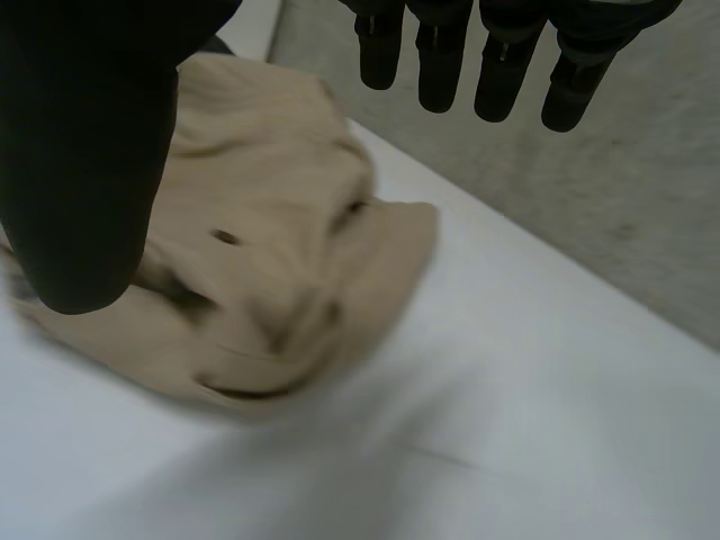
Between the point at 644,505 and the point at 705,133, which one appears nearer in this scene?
the point at 644,505

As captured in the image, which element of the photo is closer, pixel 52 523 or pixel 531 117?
pixel 52 523

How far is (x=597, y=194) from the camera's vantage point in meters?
0.622

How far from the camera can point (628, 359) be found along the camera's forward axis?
436mm

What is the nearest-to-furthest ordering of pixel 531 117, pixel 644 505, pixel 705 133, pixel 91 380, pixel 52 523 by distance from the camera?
1. pixel 52 523
2. pixel 91 380
3. pixel 644 505
4. pixel 705 133
5. pixel 531 117

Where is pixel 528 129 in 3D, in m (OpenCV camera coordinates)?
(0.260, -0.206, 0.666)

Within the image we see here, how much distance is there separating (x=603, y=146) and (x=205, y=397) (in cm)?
61.6

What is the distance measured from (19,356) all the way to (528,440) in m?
0.282

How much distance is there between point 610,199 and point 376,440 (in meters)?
0.543

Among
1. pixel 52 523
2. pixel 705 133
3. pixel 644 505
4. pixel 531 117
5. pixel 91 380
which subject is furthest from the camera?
pixel 531 117

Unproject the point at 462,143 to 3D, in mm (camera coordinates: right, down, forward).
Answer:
(177, -204, 733)

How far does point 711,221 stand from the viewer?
1.799 feet

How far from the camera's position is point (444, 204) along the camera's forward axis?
2.055 ft

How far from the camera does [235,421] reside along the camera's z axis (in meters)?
0.213

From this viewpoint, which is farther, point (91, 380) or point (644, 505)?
point (644, 505)

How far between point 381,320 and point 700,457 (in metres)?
0.269

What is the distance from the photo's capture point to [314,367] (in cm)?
25.7

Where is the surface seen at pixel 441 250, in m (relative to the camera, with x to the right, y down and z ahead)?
(0.092, -0.017, 0.476)

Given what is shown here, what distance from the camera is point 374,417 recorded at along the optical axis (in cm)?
24.7

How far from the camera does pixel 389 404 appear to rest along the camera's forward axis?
0.260m

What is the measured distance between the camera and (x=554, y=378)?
35.0cm

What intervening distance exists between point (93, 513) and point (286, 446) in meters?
0.081

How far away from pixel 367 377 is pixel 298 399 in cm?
5.1
